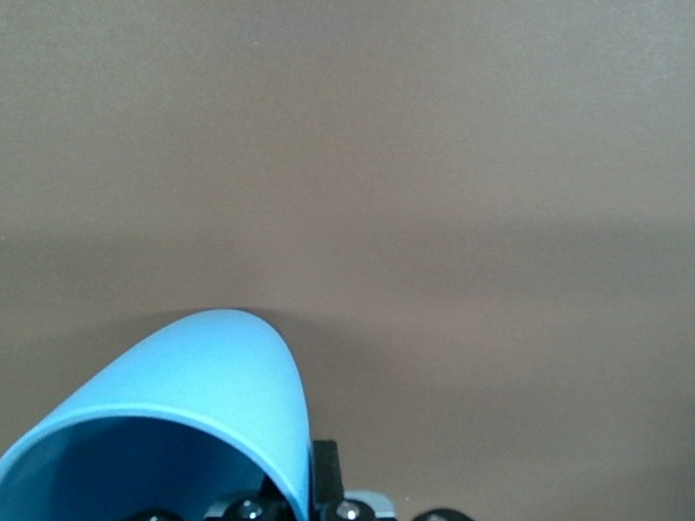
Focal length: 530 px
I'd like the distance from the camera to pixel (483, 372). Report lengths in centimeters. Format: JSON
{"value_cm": 22.7}
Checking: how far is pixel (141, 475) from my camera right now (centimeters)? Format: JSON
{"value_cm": 18.2}
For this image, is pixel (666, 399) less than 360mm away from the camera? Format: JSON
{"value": true}
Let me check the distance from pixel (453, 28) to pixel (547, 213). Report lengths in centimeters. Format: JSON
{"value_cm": 7.9}
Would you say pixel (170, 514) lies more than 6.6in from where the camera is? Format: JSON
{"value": false}
